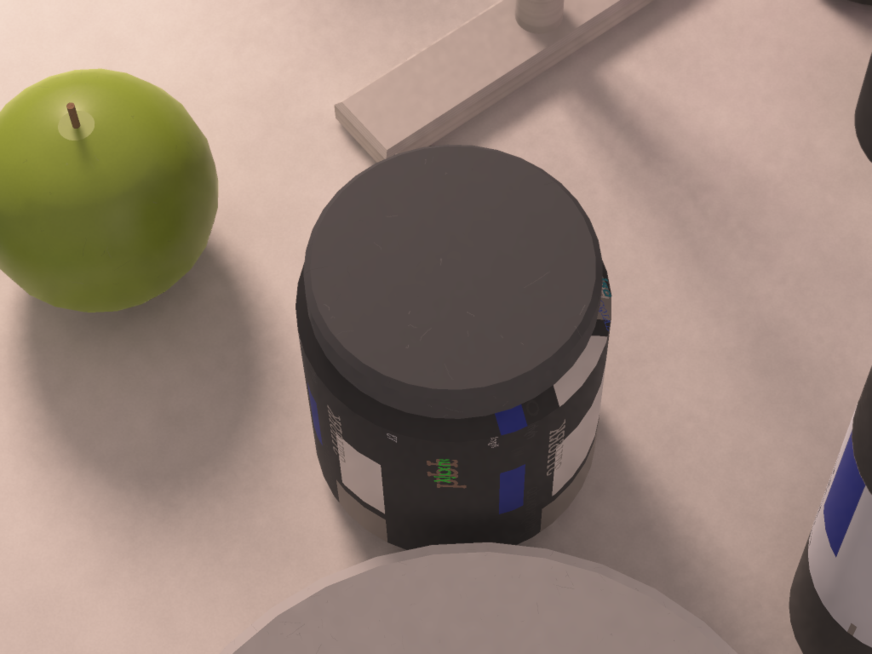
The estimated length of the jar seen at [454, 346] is 12.1cm.
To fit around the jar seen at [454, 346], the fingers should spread 8.6cm.
